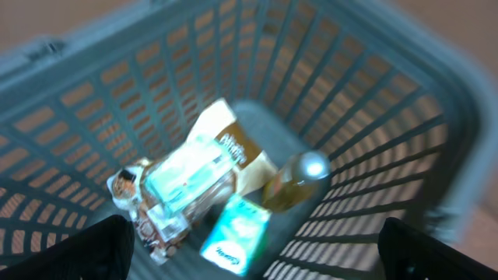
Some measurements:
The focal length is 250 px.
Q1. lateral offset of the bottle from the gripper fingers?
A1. Taken left-right from the claw, the bottle is located 5.4 cm to the right.

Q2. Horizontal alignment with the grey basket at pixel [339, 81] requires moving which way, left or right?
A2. The side of the gripper that the grey basket is on is the right.

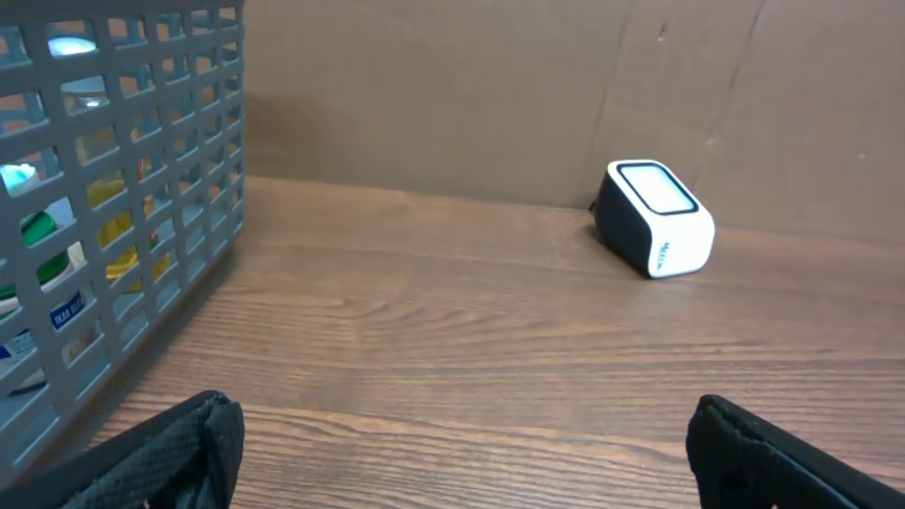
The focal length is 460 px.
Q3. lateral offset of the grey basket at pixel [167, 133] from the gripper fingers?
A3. Taken left-right from the claw, the grey basket is located 16.7 cm to the left.

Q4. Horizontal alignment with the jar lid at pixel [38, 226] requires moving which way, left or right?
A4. The side of the gripper that the jar lid at pixel [38, 226] is on is the left.

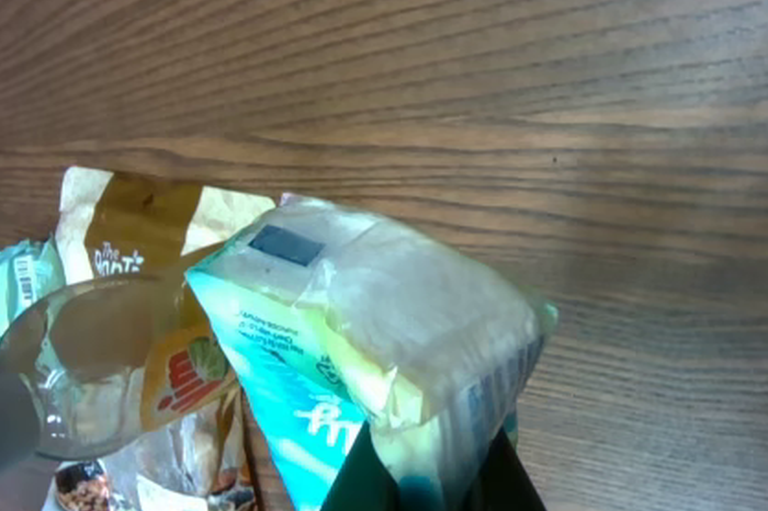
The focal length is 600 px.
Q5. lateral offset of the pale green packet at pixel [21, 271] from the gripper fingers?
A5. Taken left-right from the claw, the pale green packet at pixel [21, 271] is located 26.1 cm to the left.

